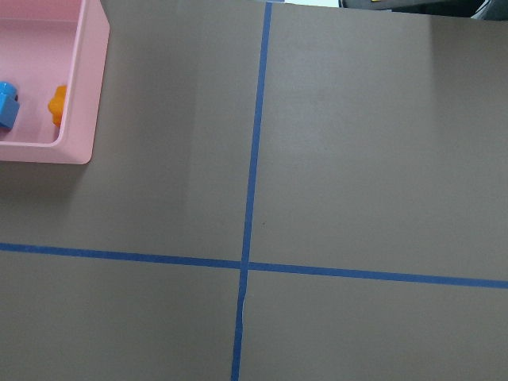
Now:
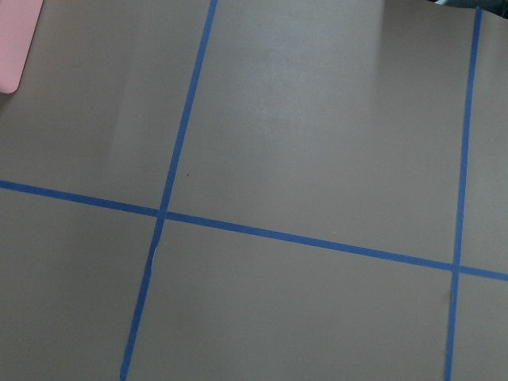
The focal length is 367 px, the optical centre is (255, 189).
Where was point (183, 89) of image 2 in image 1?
[248, 138]
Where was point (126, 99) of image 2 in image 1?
[195, 156]
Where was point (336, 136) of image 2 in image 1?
[403, 167]
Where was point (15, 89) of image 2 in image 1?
[89, 159]
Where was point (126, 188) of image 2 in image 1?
[207, 243]
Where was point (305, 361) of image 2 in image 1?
out of view
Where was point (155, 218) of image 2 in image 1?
[238, 270]
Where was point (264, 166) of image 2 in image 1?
[337, 205]
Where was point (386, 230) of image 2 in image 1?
[469, 256]
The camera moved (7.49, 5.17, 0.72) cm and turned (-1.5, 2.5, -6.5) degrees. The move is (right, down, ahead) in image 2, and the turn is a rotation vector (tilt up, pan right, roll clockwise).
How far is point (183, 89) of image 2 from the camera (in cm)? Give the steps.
In image 1: (248, 138)
Lens distortion: small
Without the rotation = (248, 138) rotated by (1.5, -2.5, 6.5) degrees = (238, 127)
Parallax in x = 238 - 183 = 55 px
Pixels from centre = 238 - 255 = -17 px
Depth = (focal length × move right - pixels from centre × move ahead) / parallax = (367 × 7.49 - (-17) × 0.72) / 55 = (2748.83 - (-12.24)) / 55 = 2761.07 / 55 = 50.2 cm
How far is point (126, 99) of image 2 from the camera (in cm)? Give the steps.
In image 1: (195, 156)
Lens distortion: small
Without the rotation = (195, 156) rotated by (1.5, -2.5, 6.5) degrees = (183, 138)
Parallax in x = 183 - 126 = 57 px
Pixels from centre = 183 - 255 = -72 px
Depth = (focal length × move right - pixels from centre × move ahead) / parallax = (367 × 7.49 - (-72) × 0.72) / 57 = (2748.83 - (-51.84)) / 57 = 2800.67 / 57 = 49.1 cm
